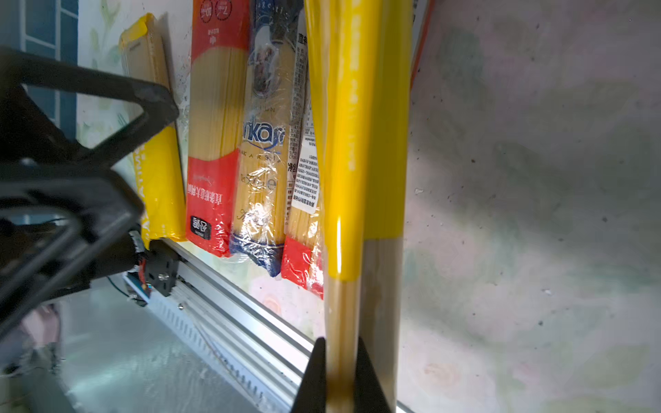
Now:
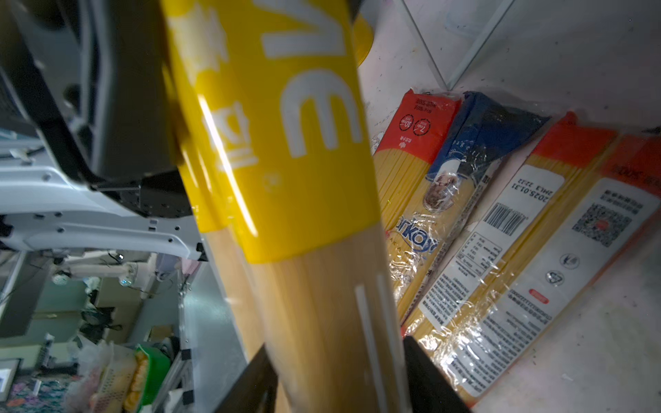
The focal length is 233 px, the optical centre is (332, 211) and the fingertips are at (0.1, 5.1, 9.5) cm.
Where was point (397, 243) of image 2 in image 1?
[247, 152]
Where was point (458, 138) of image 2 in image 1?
[258, 1]
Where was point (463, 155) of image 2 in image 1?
[269, 17]
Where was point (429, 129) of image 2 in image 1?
[232, 7]
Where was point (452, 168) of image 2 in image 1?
[265, 38]
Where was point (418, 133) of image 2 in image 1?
[222, 17]
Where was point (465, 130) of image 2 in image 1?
out of view
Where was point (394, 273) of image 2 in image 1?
[255, 184]
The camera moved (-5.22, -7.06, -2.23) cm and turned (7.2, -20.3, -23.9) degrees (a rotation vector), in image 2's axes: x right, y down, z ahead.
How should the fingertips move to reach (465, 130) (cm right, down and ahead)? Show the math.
In image 1: out of view, so can't triangulate
Estimated depth ~ 23.9 cm
Right of the camera ~ 13.7 cm
Down from the camera ~ -7.9 cm
From the fingertips = (right, down, depth) - fingertips = (13.7, -7.9, 23.9) - (0.1, 5.1, 9.5) = (13.6, -13.0, 14.4) cm
Between the fingers? no
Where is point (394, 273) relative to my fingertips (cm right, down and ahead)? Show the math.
In image 1: (255, 184)
Lens distortion: small, but non-square pixels can throw off triangulation
Estimated depth ~ 26.2 cm
Right of the camera ~ 7.0 cm
Down from the camera ~ 6.4 cm
From the fingertips = (right, down, depth) - fingertips = (7.0, 6.4, 26.2) - (0.1, 5.1, 9.5) = (6.9, 1.3, 16.7) cm
Between the fingers? no
